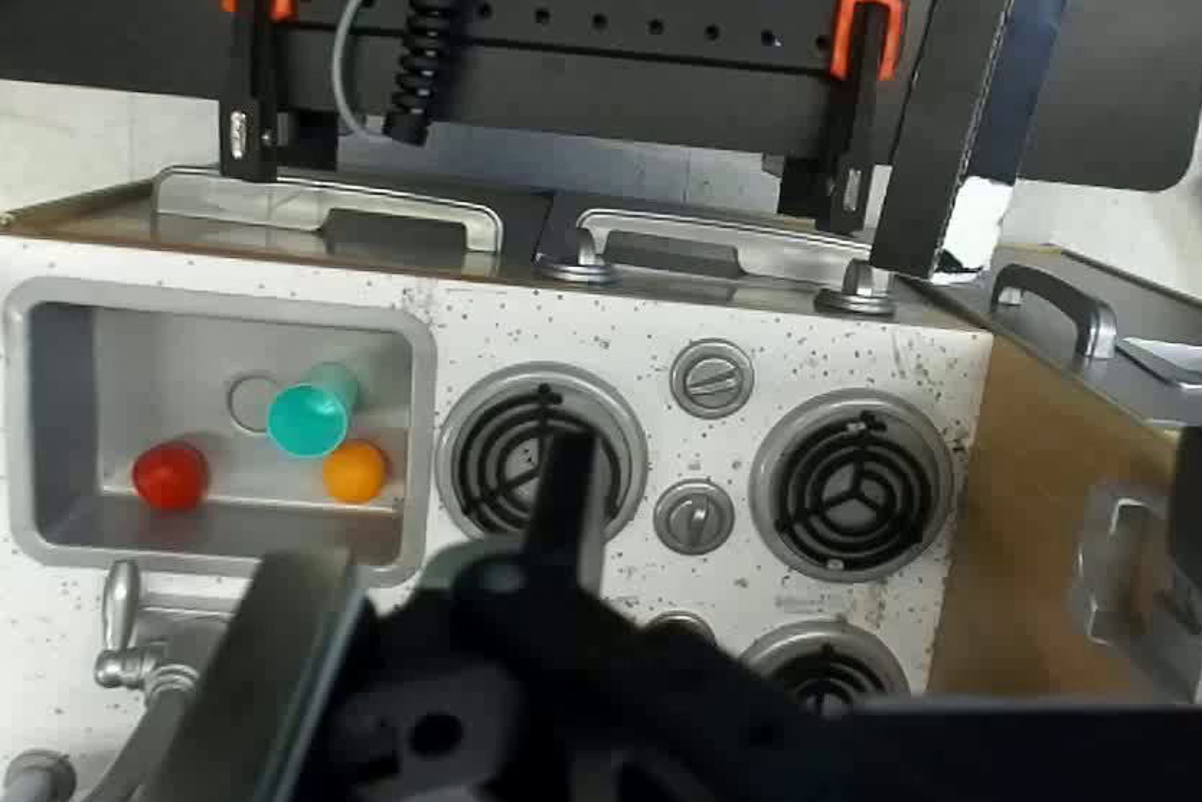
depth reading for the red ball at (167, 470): 0.684 m
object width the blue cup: 0.063 m
